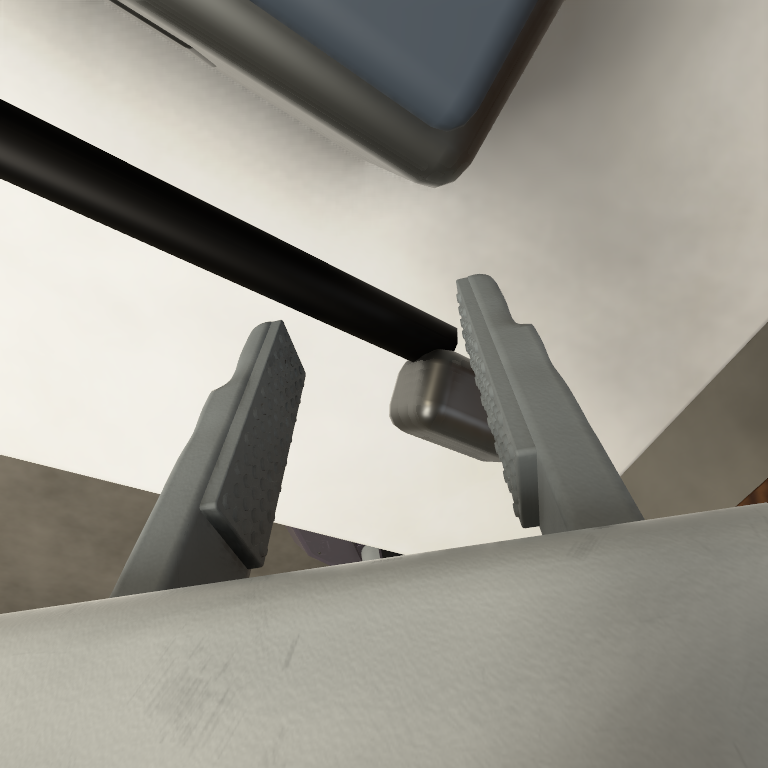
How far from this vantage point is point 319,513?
0.339m

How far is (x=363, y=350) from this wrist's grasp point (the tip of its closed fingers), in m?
0.131

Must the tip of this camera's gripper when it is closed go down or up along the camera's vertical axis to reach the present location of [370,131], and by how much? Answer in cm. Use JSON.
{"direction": "up", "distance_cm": 3.3}

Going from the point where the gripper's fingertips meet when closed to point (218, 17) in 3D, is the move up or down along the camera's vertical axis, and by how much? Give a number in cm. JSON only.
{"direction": "up", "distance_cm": 4.6}

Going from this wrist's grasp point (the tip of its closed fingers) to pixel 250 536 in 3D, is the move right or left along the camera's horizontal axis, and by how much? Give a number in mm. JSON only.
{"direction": "left", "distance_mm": 24}

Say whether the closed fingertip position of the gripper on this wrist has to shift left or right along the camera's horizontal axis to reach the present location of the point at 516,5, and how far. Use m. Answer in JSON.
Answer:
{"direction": "right", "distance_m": 0.026}

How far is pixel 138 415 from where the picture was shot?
0.892 feet

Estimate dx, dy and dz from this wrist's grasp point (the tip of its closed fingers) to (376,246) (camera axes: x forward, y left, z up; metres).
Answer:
(0.100, 0.001, 0.055)

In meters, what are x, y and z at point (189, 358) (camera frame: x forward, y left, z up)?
(0.259, 0.116, 0.015)

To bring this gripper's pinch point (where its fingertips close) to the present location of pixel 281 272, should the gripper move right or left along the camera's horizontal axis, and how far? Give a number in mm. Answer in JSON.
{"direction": "left", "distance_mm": 26}

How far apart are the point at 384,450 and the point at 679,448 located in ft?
4.330

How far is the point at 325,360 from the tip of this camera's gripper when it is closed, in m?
0.134

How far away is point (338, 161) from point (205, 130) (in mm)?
63

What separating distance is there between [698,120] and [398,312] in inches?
9.14

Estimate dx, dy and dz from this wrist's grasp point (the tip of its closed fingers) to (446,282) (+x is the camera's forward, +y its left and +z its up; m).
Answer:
(0.117, -0.040, 0.038)

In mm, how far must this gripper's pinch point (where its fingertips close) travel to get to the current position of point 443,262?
127

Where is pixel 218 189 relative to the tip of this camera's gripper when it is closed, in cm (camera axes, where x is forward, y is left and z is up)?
(7.3, 8.0, 7.5)

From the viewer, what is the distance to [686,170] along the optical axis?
25.2 cm

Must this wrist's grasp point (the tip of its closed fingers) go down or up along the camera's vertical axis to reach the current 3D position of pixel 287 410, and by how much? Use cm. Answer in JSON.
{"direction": "down", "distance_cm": 3.0}

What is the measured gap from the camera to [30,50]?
0.181m
